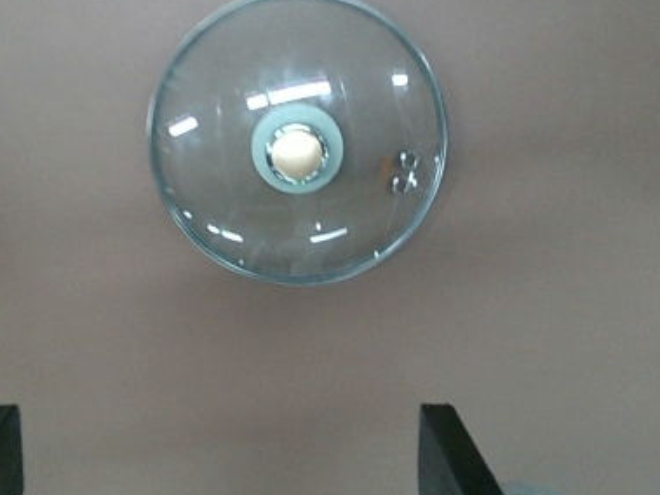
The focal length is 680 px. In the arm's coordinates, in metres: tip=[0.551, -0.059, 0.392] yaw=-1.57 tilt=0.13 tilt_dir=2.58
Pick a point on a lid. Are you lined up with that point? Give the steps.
Lid: at (296, 121)
Spot straight below the gripper: (283, 158)
Gap right in the picture ≈ 0.009 m
Gap up in the picture ≈ 0.024 m
Picture right, in the arm's axes = (cos(yaw), sin(yaw)) = (cos(-1.57), sin(-1.57)) = (0.001, -1.000)
Picture up, in the arm's axes = (-sin(yaw), cos(yaw)) = (1.000, 0.001)
Move = gap right * picture right + gap up * picture up = 0.009 * (0.001, -1.000) + 0.024 * (1.000, 0.001) = (0.024, -0.009) m
New position = tip + move = (0.551, -0.059) + (0.024, -0.009) = (0.575, -0.068) m
Length of the move = sqrt(0.024^2 + (-0.009)^2) = 0.026 m
Lined up (within 0.02 m)? 0.026 >= 0.02, so no
